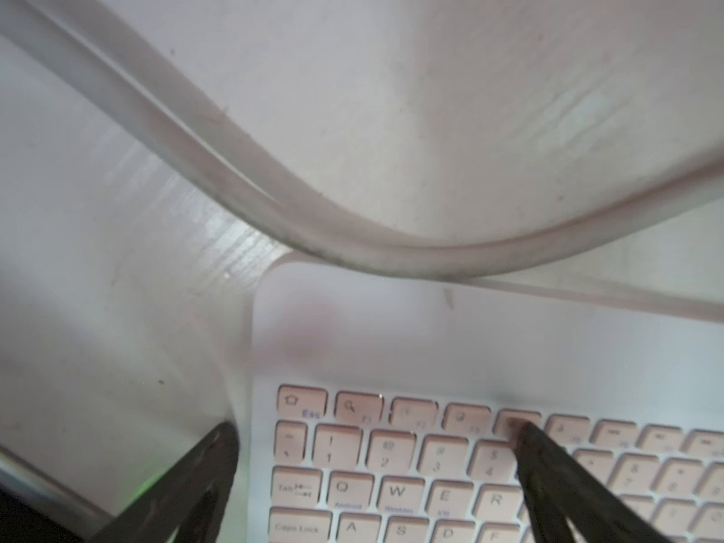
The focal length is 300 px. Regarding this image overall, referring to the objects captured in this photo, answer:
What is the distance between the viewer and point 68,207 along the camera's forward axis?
0.072 meters

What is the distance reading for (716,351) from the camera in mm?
85

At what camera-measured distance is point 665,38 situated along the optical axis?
0.063 metres

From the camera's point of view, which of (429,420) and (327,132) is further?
(429,420)

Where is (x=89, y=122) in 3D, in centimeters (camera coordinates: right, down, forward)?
(-5.8, -3.0, 6.6)

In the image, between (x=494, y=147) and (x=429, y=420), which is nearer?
(x=494, y=147)

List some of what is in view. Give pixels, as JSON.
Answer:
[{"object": "thick grey cable", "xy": [359, 245]}]

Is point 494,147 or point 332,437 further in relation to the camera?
point 332,437

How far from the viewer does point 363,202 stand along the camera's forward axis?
73 mm

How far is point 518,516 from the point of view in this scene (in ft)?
0.331

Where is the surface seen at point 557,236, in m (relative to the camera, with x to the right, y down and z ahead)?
(0.050, -0.008, 0.076)

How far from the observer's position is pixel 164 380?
8.7cm

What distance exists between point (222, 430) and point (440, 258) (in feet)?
0.255

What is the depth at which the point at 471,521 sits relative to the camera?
101 millimetres

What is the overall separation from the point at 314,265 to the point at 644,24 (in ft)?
0.288

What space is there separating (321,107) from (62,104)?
5.4 centimetres

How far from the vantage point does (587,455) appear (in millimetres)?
95

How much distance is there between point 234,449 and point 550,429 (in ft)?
0.319
